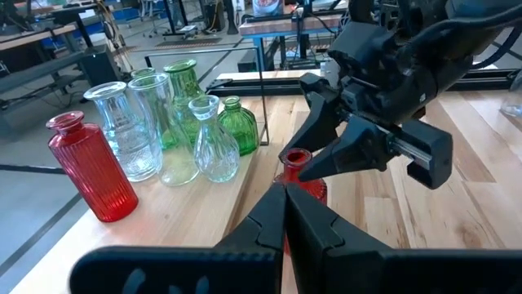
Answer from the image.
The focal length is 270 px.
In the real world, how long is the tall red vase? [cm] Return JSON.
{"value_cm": 13.6}
